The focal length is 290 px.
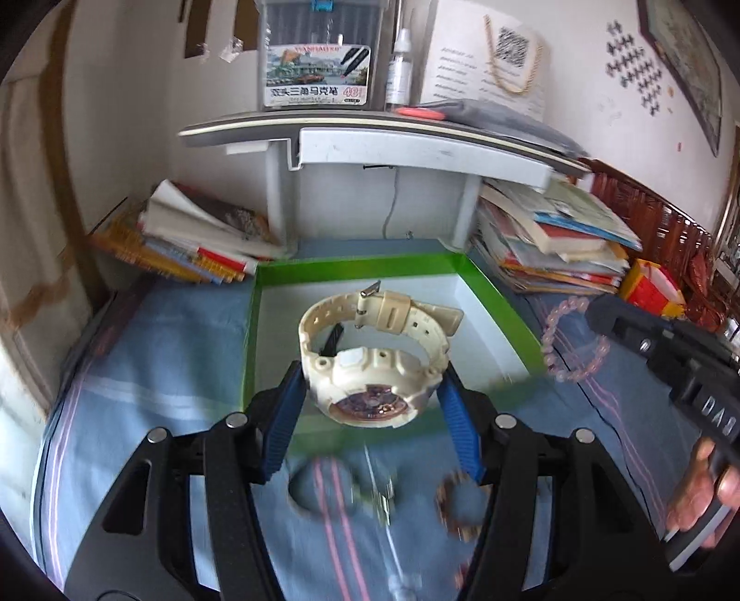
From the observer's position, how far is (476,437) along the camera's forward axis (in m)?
0.070

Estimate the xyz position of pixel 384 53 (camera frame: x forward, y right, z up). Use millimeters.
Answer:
(260, 19, 298)

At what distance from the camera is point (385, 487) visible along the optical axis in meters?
0.199

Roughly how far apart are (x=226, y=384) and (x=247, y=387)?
0.293 feet

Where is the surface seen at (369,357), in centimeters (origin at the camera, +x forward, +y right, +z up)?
(9.1, 0.0, -2.1)

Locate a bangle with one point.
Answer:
(319, 490)

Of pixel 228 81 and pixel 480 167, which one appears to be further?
pixel 228 81

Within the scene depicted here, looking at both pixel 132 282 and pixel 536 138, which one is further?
pixel 132 282

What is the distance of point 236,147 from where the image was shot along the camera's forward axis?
0.202m

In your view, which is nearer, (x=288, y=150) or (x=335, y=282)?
(x=288, y=150)

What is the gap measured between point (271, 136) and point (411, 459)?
29.7 centimetres

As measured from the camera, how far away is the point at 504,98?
322 mm

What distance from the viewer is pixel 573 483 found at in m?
0.045

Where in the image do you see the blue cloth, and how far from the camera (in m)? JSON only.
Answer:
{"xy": [162, 352], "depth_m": 0.276}

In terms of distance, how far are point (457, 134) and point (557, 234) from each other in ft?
0.777

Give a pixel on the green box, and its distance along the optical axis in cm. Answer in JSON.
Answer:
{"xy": [500, 301], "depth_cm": 30.7}

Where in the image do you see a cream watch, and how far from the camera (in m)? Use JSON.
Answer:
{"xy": [370, 370], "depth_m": 0.088}

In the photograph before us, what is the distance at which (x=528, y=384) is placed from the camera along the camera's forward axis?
0.939 feet

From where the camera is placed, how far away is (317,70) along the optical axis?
0.248 metres

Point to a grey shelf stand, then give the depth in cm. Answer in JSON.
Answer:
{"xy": [379, 148], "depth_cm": 20.2}

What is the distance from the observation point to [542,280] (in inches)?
16.64
